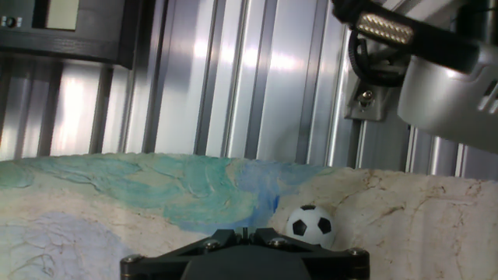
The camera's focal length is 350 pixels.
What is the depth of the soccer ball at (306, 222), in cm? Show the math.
Real size ≈ 3.1 cm
Edge pixels: (289, 217), (334, 231)
Apparent size = √((334 − 289)² + (231 − 217)²) = 47 px
Distance = focal length × real size ÷ apparent size = 350 × 3.1 ÷ 47 = 23.1 cm
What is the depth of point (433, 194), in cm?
26.9
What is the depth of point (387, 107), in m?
0.271
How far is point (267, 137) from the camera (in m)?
0.271
